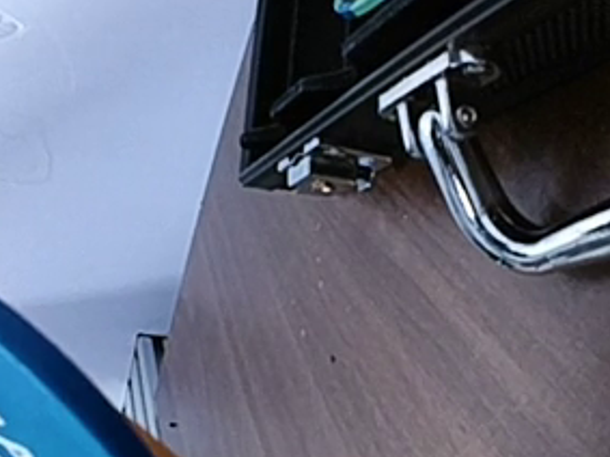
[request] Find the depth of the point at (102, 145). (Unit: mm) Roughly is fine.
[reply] 465 mm
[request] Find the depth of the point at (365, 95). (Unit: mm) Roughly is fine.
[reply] 160 mm
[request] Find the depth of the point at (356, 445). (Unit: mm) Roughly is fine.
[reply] 206 mm
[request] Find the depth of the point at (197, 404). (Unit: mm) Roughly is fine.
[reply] 371 mm
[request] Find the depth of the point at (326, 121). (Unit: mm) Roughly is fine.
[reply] 178 mm
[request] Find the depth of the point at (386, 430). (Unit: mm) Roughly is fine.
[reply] 192 mm
